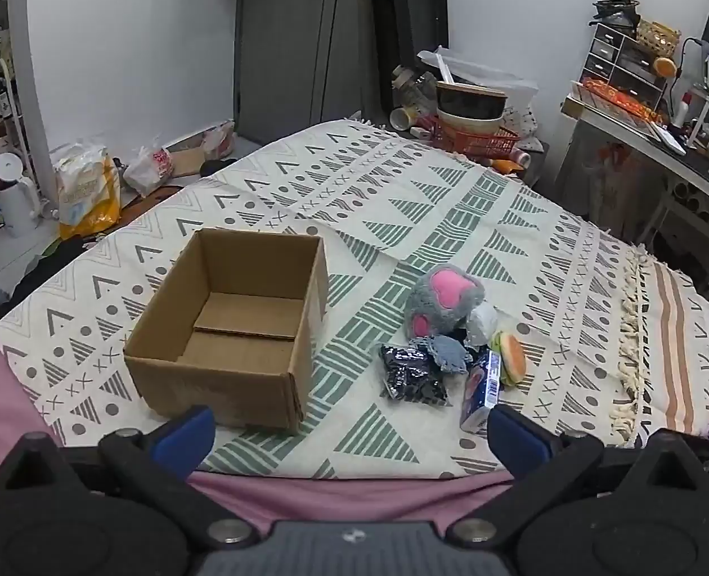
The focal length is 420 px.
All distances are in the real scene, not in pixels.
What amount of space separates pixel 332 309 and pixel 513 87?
0.752 meters

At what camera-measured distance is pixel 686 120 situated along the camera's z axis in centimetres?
77.3

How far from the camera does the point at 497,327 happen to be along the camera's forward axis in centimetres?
50.7

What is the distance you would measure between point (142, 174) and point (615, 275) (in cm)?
150.5

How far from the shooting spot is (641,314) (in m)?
0.574

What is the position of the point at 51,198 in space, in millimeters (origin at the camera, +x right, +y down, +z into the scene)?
(-1107, -342, 1218)

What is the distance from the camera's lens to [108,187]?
3.973 feet

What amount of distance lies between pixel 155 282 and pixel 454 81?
80.9cm

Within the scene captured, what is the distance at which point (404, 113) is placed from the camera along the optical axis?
103.2 centimetres

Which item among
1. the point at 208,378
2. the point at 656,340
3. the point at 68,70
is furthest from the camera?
the point at 68,70

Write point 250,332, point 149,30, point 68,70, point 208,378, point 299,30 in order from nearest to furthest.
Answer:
point 208,378 → point 250,332 → point 68,70 → point 149,30 → point 299,30

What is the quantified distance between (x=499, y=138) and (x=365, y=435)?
76.7 centimetres

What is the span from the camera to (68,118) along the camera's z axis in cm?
110.7

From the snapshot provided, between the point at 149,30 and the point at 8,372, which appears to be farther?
the point at 149,30

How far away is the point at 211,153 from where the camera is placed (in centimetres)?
163.2

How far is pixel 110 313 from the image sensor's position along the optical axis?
1.559ft

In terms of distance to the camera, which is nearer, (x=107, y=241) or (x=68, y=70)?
(x=107, y=241)

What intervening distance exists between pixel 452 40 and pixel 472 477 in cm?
125.3

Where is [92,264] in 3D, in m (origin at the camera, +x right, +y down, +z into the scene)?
(-0.381, -0.039, 0.523)

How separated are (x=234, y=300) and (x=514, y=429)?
44.3 centimetres

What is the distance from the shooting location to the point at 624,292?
0.616 m

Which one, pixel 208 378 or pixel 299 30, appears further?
pixel 299 30

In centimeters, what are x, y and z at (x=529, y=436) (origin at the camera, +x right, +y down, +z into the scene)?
(4.9, 4.1, 10.5)
